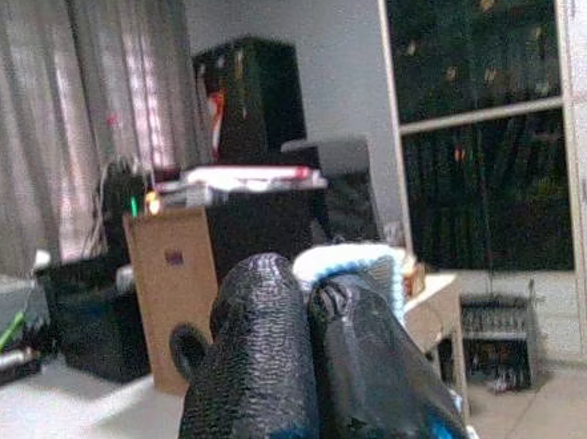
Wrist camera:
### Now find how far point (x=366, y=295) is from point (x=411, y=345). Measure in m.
0.010 m

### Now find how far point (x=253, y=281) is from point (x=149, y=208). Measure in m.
0.960 m

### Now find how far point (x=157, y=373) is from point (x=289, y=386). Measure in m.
1.017 m

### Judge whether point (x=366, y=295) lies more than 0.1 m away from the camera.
no

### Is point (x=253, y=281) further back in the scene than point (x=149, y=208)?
no

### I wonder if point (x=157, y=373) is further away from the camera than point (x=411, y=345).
yes

